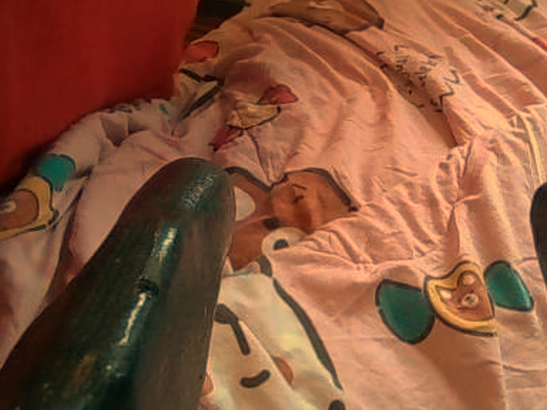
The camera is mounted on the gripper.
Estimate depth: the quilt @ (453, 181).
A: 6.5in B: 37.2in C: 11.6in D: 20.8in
D

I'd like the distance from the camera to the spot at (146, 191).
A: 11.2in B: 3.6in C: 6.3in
B

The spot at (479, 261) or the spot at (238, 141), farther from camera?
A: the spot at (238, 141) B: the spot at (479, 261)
A

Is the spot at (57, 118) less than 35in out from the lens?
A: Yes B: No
A

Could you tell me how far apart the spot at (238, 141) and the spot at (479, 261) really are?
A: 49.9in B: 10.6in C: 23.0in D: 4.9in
B

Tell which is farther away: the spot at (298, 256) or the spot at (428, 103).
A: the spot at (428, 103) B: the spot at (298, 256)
A

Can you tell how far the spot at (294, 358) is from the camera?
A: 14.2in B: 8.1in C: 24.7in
A

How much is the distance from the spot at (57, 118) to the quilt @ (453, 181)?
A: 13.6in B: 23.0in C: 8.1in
A

